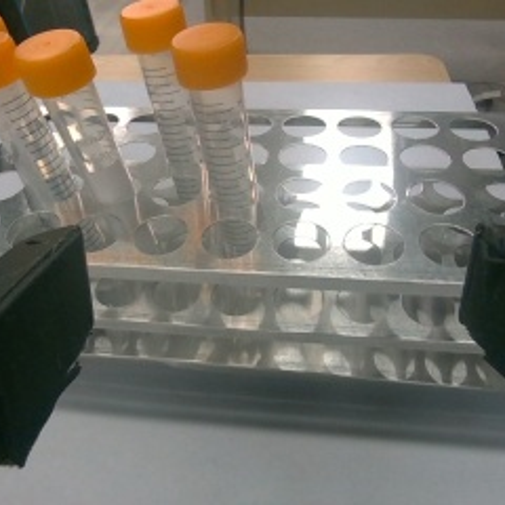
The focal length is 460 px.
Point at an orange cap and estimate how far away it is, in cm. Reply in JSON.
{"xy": [209, 45], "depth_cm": 12.1}
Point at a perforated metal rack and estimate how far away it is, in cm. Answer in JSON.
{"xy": [341, 278], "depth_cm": 13.9}
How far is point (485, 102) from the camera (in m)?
1.633
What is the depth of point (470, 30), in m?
2.069
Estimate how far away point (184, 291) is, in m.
0.164
